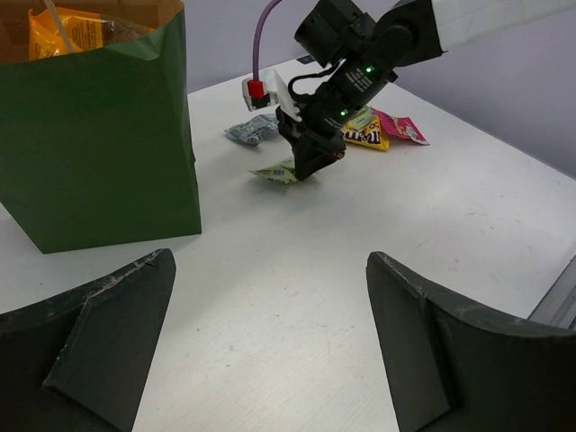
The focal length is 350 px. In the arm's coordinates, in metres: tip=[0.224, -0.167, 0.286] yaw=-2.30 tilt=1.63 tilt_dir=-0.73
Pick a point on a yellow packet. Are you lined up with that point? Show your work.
Yellow packet: pixel (88, 31)
Going straight down, the gripper lands at: (257, 423)
Error right in the image ≈ -0.199 m
Error up in the image ≈ 0.310 m
Image right, in the arm's axes = (cos(yaw), sin(yaw)) = (cos(-2.30), sin(-2.30)) = (-0.666, -0.746)
Image up, in the arm's axes = (-sin(yaw), cos(yaw)) = (0.746, -0.666)
Move = error right × image right + error up × image up = -0.199 × (-0.666, -0.746) + 0.310 × (0.746, -0.666) = (0.364, -0.058) m
Target = tip + move = (0.224, -0.167) + (0.364, -0.058) = (0.588, -0.225) m
Distance to move = √(0.364² + (-0.058)²) = 0.369 m
Lined up (within 0.02 m)? 0.369 ≥ 0.02, so no
